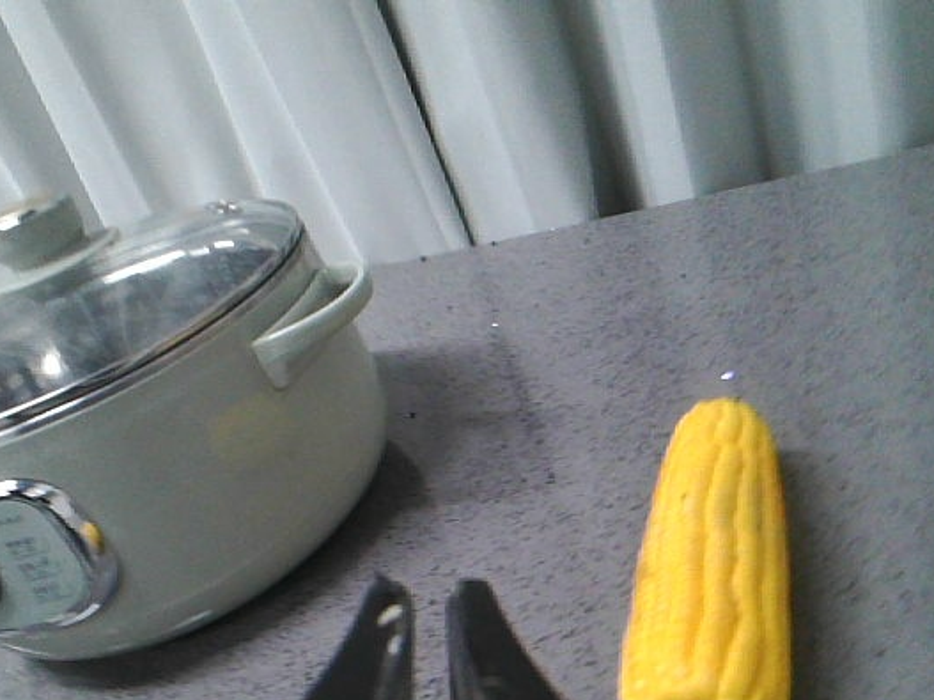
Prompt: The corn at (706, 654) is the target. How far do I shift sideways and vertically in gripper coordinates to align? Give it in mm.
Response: right by 81 millimetres, then down by 82 millimetres

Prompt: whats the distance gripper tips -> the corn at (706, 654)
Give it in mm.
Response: 158 millimetres

